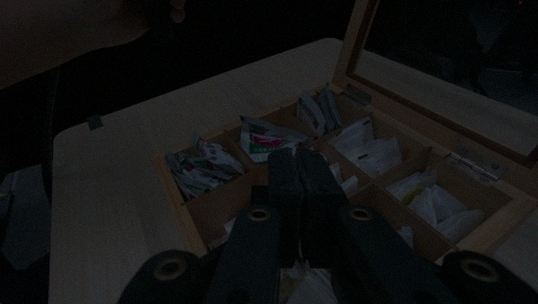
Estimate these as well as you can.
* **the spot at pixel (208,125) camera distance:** 43.1 centimetres
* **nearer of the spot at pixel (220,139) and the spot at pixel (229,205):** The spot at pixel (229,205)
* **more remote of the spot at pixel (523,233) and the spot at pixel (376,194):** The spot at pixel (523,233)
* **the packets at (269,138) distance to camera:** 28.3 centimetres
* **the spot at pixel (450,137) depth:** 23.9 centimetres
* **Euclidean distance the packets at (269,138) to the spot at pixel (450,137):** 16.4 centimetres
